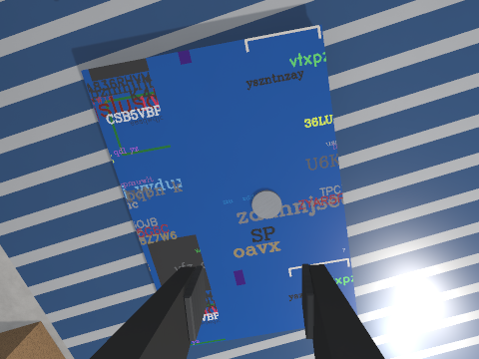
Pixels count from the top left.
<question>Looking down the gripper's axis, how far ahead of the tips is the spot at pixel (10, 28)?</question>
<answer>12.2 centimetres</answer>
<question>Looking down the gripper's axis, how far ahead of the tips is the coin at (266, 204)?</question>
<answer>11.2 centimetres</answer>
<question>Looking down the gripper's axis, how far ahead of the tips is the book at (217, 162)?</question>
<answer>11.2 centimetres</answer>
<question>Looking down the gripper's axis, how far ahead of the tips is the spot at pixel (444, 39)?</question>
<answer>12.9 centimetres</answer>
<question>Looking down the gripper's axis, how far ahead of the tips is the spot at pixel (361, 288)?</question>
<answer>13.1 centimetres</answer>
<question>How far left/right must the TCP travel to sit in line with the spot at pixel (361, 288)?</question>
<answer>8.1 centimetres right</answer>
